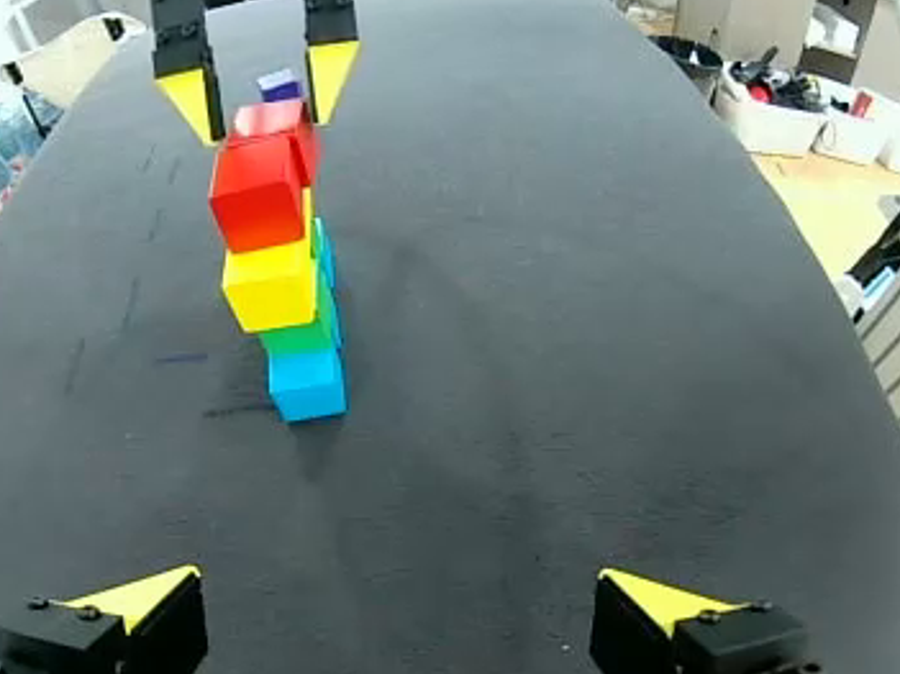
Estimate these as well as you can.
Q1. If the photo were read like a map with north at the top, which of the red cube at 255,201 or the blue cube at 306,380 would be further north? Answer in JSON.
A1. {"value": "the red cube"}

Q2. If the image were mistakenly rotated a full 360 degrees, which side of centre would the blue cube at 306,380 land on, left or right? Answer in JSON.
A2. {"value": "left"}

